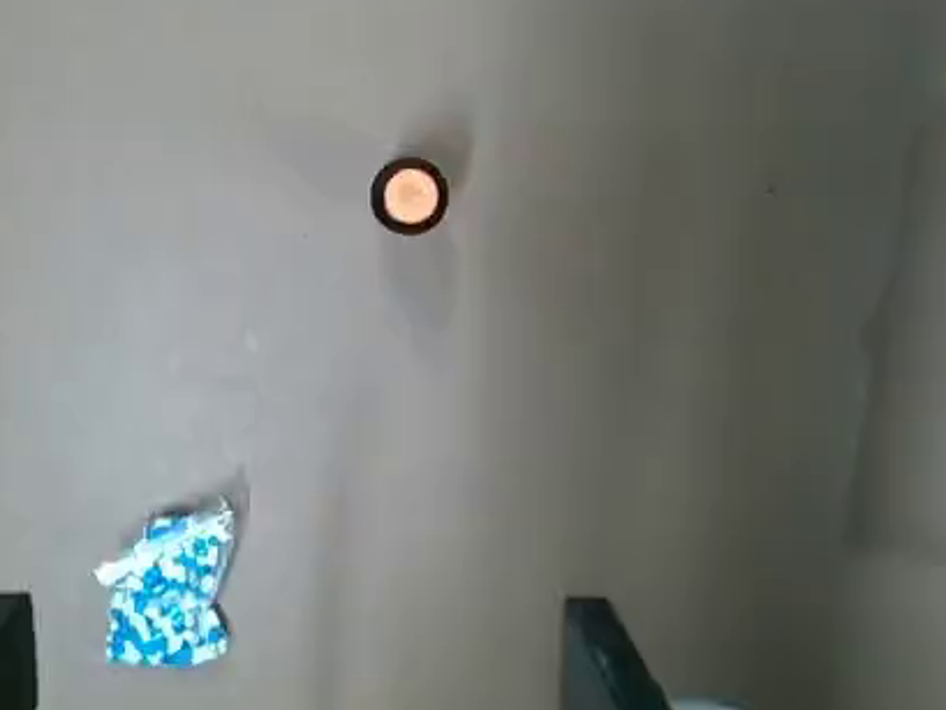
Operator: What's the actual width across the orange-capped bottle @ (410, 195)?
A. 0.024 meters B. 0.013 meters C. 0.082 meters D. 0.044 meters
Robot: D. 0.044 meters
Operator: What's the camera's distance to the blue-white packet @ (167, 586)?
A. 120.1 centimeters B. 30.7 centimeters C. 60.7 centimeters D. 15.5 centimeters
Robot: C. 60.7 centimeters
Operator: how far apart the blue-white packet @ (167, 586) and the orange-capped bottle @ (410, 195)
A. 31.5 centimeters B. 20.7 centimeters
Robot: A. 31.5 centimeters
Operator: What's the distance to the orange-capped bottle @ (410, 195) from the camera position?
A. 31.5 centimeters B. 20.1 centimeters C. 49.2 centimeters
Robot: C. 49.2 centimeters
